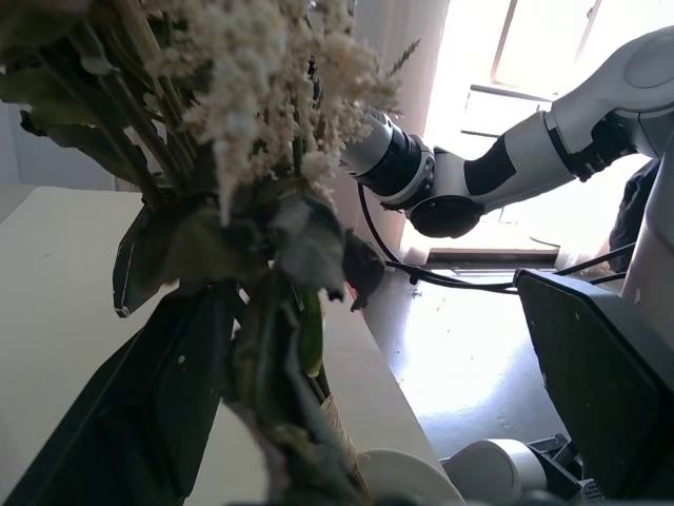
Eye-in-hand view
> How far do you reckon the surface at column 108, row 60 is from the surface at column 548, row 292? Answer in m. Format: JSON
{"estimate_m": 0.10}
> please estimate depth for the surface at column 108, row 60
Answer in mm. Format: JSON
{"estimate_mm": 71}
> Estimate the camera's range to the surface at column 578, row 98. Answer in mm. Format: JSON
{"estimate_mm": 311}
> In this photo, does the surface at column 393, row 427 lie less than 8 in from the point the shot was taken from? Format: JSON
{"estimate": false}
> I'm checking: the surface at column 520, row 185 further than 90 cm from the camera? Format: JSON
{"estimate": false}
